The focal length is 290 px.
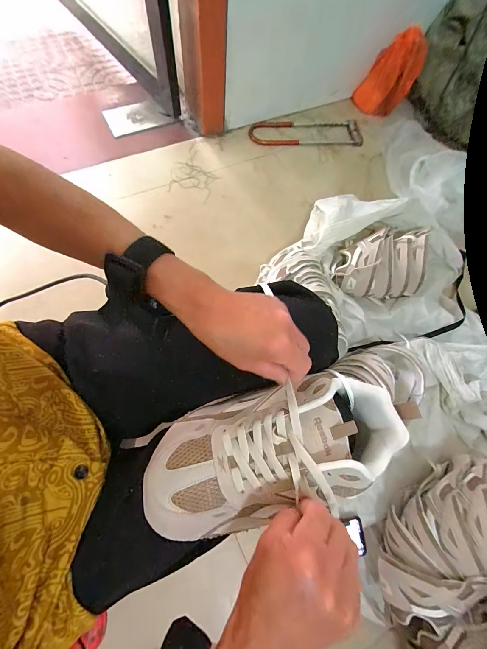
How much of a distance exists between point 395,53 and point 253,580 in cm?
131.5

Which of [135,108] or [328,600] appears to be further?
[135,108]

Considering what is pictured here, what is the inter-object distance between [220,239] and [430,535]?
2.663ft

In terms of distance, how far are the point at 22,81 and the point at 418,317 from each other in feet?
5.211

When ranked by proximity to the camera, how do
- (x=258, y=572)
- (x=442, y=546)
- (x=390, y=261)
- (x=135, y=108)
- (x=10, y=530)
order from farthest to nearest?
(x=135, y=108), (x=390, y=261), (x=442, y=546), (x=10, y=530), (x=258, y=572)

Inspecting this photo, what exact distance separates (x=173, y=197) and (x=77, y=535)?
0.846 m

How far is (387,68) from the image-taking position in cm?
92.6

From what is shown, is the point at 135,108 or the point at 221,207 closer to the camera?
the point at 221,207

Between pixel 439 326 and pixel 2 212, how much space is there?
848 millimetres

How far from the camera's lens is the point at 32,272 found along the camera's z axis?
54.4cm

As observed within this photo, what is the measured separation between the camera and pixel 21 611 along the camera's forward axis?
0.728 ft

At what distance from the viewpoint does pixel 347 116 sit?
102.8 cm

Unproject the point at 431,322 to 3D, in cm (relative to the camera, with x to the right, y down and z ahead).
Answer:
(47.6, -0.6, 72.4)

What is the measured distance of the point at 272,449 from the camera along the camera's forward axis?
0.259m

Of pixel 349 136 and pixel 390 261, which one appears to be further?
pixel 349 136

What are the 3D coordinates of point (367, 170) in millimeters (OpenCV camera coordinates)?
(415, -518, 959)

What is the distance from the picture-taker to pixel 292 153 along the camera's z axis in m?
0.929

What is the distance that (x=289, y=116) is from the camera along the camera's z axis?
1022mm

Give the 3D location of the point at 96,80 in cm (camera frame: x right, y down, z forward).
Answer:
(-55.8, -92.5, 108.1)

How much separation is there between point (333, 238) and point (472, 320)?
399 mm

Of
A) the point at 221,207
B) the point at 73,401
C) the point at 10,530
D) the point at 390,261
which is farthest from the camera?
the point at 221,207

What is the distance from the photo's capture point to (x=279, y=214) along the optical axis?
870 mm

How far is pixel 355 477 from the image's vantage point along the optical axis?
0.246 m
